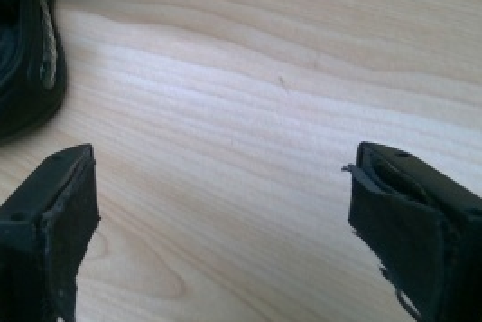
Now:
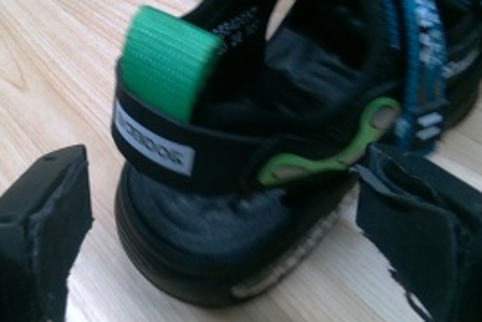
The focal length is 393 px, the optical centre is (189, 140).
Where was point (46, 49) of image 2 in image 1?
out of view
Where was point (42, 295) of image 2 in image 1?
on the gripper
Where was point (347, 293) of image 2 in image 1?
hidden
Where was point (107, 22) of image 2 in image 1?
out of view
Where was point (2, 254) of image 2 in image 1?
on the gripper
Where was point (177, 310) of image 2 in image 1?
out of view
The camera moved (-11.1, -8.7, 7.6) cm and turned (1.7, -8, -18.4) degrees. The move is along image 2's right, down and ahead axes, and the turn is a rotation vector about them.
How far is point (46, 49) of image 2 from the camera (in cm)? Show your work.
In image 1: out of view, so can't triangulate
Depth by eye ≈ 21.8 cm
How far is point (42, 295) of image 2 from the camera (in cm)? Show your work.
In image 1: it moves with the camera, so can't triangulate
Depth by eye ≈ 6.8 cm
